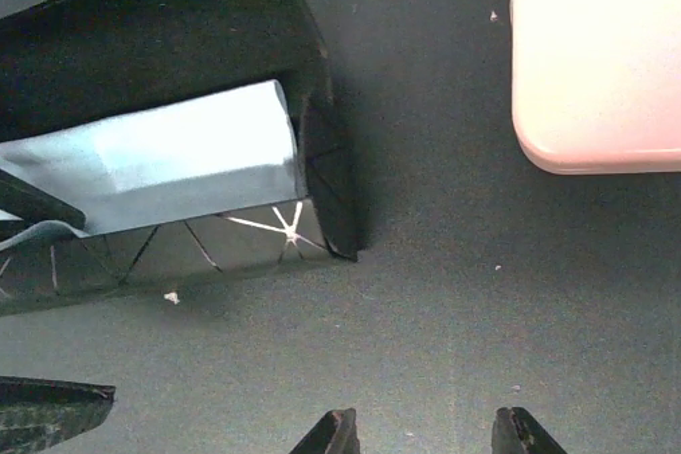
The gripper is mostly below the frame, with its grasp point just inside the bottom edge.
To center on the case at <163, 63>, the arm must translate left.
Measured left/right from the fingertips, the pale blue cloth at <163, 157> sits 95 millimetres to the left.
Ignoring sideways offset, the case at <163, 63> is ahead of the fingertips along the tool axis by 107 millimetres.
